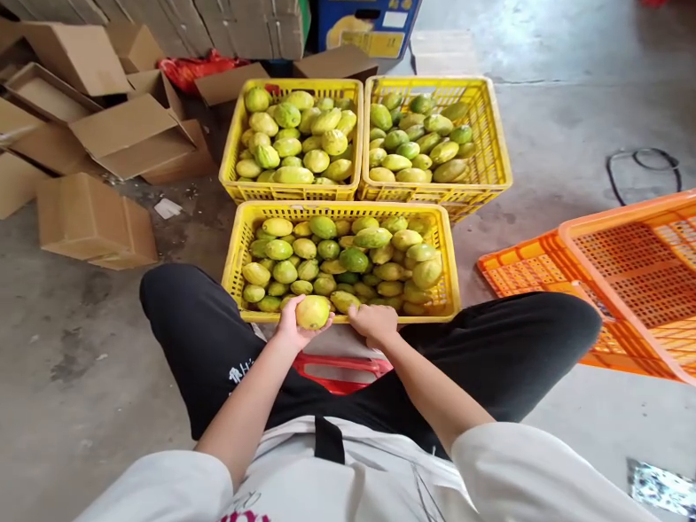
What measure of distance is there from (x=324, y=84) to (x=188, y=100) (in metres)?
0.610

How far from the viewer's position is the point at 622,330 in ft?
1.999

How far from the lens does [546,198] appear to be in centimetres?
102.8

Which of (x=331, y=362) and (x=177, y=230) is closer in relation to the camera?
(x=331, y=362)

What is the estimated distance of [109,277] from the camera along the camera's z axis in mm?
809

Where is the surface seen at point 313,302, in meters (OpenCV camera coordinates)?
(-0.061, 0.094, 0.460)

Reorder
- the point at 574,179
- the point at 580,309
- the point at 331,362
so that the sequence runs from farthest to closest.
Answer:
1. the point at 574,179
2. the point at 331,362
3. the point at 580,309

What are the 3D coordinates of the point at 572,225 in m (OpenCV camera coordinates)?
(0.435, -0.091, 0.625)

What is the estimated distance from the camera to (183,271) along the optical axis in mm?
398

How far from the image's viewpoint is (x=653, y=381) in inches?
34.58

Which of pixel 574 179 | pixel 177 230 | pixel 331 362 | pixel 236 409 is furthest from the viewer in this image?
pixel 574 179

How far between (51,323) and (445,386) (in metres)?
1.152

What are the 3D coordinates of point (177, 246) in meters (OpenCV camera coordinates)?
(-0.566, -0.060, 0.835)

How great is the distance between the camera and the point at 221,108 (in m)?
0.953

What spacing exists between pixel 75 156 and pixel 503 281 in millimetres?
1449

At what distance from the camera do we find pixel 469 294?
88.9 centimetres

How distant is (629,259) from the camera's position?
99.0cm

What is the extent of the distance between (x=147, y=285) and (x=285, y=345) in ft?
0.785

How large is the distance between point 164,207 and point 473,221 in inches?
40.66

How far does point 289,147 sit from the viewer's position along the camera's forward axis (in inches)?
27.25

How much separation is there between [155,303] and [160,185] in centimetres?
77.3

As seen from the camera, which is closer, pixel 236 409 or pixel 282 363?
pixel 236 409

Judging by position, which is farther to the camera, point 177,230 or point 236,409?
point 177,230
